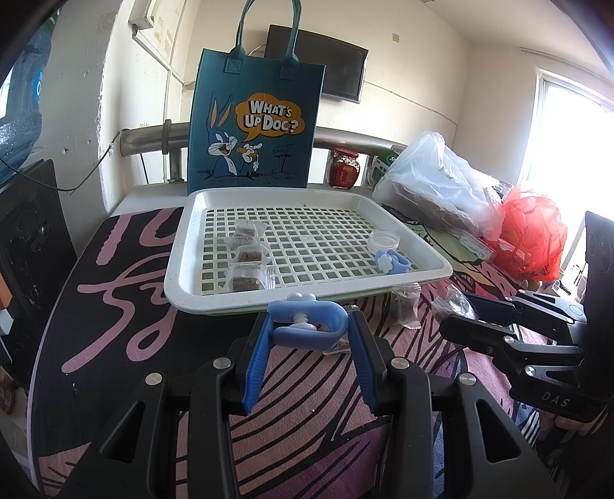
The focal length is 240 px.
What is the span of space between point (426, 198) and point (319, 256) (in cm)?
32.3

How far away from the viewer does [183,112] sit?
111.6cm

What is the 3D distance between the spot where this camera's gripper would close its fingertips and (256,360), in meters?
0.05

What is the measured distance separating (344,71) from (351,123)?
0.43 metres

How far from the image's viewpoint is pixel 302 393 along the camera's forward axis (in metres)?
0.15

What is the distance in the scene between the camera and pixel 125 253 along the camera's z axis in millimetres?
228

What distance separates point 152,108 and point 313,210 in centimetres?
68.3

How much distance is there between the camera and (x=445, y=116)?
5.951ft

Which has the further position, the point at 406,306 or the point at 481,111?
the point at 481,111

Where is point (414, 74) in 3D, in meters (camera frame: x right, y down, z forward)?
(0.941, -1.624, 1.459)

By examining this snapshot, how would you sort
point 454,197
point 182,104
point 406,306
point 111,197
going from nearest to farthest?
point 406,306 < point 111,197 < point 454,197 < point 182,104

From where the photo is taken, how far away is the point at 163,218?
1.003ft

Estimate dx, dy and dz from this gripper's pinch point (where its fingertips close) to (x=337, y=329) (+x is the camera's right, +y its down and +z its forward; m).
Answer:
(0.015, 0.002, -0.014)

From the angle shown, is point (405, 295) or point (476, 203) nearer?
point (405, 295)

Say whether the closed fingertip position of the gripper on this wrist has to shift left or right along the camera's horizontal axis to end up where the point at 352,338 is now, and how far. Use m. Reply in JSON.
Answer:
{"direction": "right", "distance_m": 0.021}

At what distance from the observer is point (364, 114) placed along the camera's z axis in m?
1.58

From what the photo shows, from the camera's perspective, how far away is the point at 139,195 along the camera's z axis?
1.242 feet

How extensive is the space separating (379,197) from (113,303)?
0.52 metres

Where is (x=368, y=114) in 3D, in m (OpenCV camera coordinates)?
(0.474, -1.134, 1.584)

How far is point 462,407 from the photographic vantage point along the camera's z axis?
0.05 metres

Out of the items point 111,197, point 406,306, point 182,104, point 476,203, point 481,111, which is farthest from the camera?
point 481,111

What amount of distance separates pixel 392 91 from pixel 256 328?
6.982 feet

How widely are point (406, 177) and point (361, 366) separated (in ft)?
1.68

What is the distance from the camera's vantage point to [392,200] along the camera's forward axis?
0.49 meters

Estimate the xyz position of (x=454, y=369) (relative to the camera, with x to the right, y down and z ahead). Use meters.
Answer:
(0.136, 0.105, 0.171)

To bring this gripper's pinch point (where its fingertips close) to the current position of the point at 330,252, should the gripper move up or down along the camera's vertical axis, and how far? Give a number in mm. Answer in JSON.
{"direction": "up", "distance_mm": 41}

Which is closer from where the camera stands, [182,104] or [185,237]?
[185,237]
